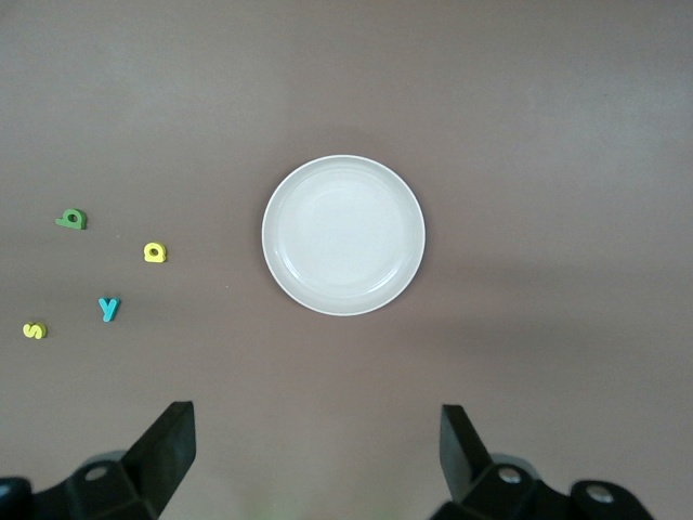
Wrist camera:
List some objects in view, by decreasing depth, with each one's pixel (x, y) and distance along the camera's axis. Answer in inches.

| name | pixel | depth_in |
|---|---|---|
| yellow letter | [37, 330] | 21.8 |
| yellow letter | [155, 252] | 21.2 |
| white plate | [342, 234] | 20.8 |

